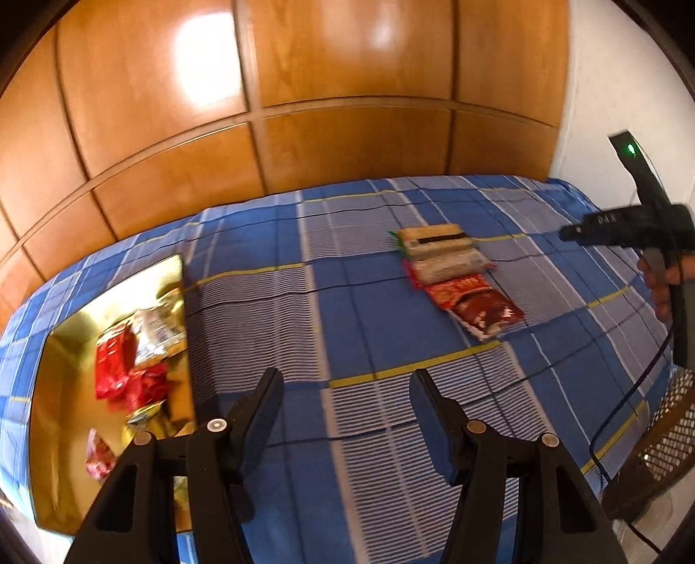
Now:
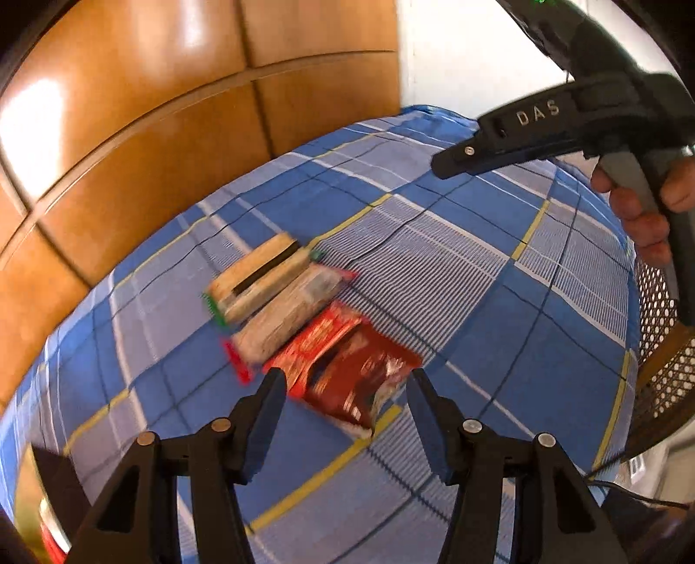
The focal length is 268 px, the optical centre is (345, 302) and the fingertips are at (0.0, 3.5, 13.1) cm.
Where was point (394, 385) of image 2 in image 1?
[501, 327]
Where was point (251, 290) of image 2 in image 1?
[431, 245]
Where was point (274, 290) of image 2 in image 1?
[445, 251]
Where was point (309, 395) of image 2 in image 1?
[455, 308]
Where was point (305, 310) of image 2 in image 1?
[464, 268]
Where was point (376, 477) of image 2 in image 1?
[474, 373]
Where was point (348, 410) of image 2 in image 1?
[477, 322]
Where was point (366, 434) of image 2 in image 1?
[479, 343]
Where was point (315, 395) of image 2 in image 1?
[459, 309]
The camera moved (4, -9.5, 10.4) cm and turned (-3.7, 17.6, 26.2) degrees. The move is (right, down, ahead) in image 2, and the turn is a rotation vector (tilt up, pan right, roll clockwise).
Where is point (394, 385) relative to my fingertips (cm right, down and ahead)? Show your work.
Same point in image 1: (501, 327)
Lens distortion: too large to triangulate
Depth ≈ 15.3 cm
Right of the camera ≈ 3.0 cm
Down from the camera ≈ 5.0 cm
Offset = (right, down, depth) - fingertips = (3.0, 5.0, 15.3) - (0.0, 3.5, 13.1) = (3.0, 1.5, 2.2) cm
Between the fingers? no
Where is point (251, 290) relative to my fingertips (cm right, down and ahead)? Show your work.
Same point in image 1: (431, 245)
Lens distortion: too large to triangulate
Depth ≈ 20.5 cm
Right of the camera ≈ -7.5 cm
Down from the camera ≈ -0.9 cm
Offset = (right, down, depth) - fingertips = (-7.5, -0.9, 20.5) - (0.0, 3.5, 13.1) = (-7.5, -4.4, 7.4) cm
Between the fingers? no
